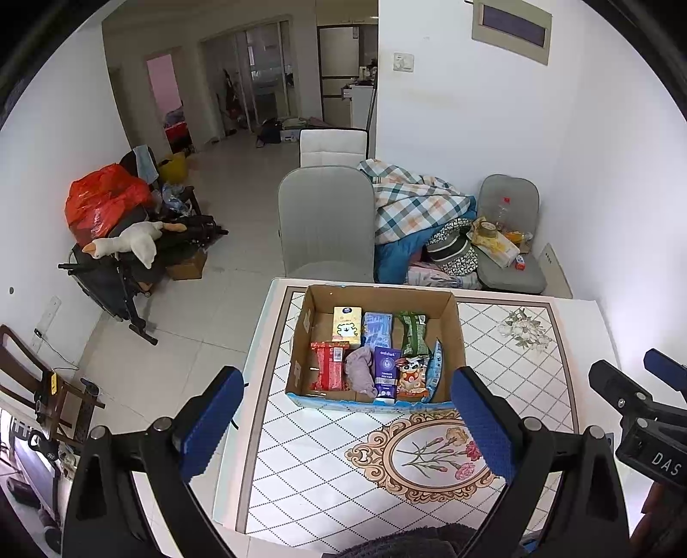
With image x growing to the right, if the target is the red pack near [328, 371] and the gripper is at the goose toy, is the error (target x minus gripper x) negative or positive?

positive

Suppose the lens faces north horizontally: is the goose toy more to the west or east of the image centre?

west

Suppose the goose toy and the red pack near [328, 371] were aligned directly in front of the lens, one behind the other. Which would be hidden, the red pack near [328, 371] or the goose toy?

the goose toy

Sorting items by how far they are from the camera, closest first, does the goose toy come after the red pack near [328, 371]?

yes

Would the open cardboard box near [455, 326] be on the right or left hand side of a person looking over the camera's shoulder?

right

